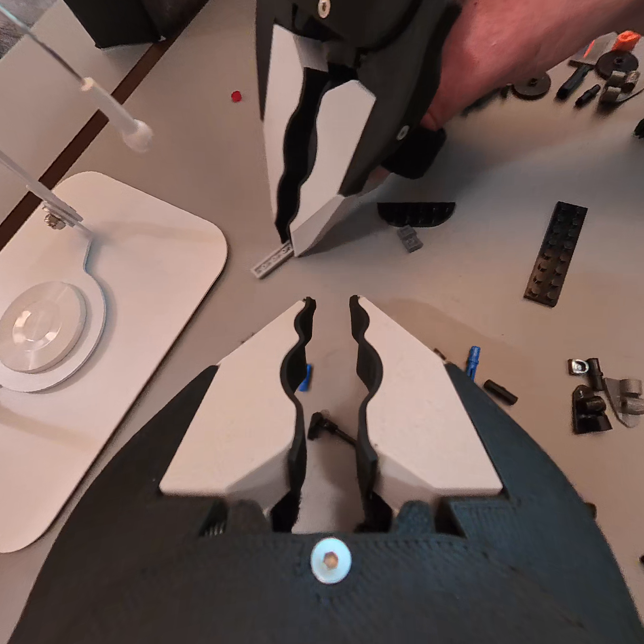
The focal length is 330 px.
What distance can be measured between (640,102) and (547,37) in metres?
0.145

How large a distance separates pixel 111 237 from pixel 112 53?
208 millimetres

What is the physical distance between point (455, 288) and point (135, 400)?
0.202m

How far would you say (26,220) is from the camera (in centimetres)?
26.8

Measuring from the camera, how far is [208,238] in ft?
0.742

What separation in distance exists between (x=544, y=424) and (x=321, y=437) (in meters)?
0.113

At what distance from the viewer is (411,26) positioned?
0.348 ft

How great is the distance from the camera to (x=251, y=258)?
0.717 feet

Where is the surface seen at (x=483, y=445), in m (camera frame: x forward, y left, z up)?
(0.069, -0.036, -0.027)

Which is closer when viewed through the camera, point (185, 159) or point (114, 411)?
point (114, 411)

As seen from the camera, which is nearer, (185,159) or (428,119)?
(428,119)

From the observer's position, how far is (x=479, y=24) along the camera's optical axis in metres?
0.121

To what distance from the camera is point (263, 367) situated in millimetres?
94

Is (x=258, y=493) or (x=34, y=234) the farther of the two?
(x=34, y=234)

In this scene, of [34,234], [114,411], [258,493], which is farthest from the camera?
[34,234]

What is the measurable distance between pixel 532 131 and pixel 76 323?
31.6 cm

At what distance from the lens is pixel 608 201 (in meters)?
0.187

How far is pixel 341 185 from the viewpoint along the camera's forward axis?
15.0 centimetres

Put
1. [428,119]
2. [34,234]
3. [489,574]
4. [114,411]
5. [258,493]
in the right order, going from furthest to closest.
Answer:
[34,234]
[114,411]
[428,119]
[258,493]
[489,574]

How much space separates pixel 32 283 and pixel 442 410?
0.285 m

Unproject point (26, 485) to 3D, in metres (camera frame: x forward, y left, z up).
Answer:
(0.190, 0.170, -0.095)

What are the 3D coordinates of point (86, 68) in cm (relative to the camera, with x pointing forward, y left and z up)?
(32.0, 21.6, 23.1)

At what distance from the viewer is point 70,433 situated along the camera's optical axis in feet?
0.643
